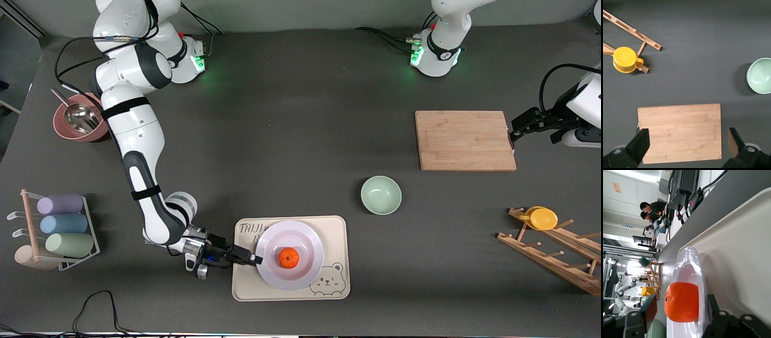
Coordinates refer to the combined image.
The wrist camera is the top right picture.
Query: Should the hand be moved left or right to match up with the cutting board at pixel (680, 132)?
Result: Left.
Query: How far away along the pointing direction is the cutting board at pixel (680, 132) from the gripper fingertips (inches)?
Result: 14.8 inches.
